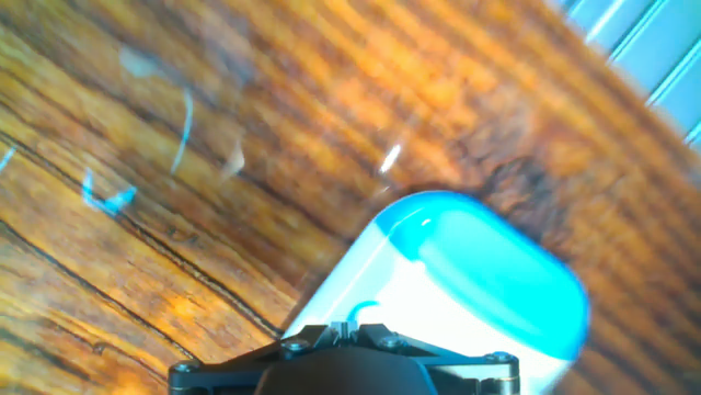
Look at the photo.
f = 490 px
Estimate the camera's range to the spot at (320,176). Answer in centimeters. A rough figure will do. About 27 centimeters
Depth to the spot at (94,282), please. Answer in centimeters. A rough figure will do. About 27 centimeters
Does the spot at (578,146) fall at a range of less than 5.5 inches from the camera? No
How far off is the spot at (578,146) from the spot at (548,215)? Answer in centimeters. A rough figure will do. About 4 centimeters
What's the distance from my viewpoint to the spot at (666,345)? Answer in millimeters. About 339 millimeters
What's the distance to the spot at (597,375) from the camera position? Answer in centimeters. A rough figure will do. About 34 centimeters
